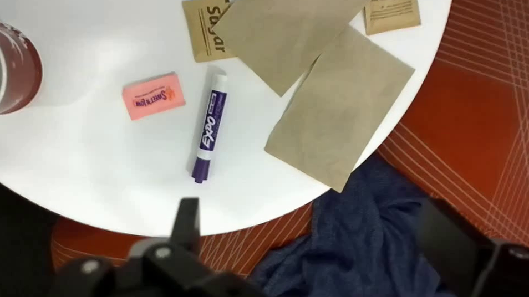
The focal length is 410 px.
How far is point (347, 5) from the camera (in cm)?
44.1
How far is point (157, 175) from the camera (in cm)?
45.6
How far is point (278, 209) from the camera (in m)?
0.489
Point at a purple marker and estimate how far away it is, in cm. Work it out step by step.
Location: (217, 97)
Opposite edges: (198, 183), (222, 74)
Size in pixels = √((222 - 198)² + (183 - 74)²) = 112 px
True size ≈ 12.1 cm
Depth = focal length · true size / size in pixels = 410 · 12.1 / 112 = 44.3 cm
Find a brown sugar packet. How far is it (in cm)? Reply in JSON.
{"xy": [204, 9], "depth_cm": 41.9}
